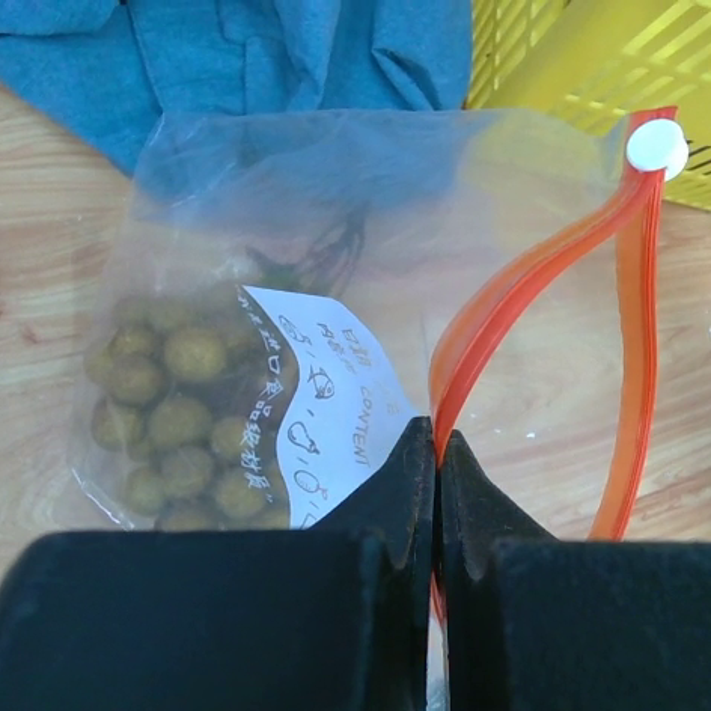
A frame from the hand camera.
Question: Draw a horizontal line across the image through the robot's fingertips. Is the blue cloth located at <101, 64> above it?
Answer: yes

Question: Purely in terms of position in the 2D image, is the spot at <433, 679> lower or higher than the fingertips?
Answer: lower

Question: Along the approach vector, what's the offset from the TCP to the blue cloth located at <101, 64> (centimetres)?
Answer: ~22.5cm

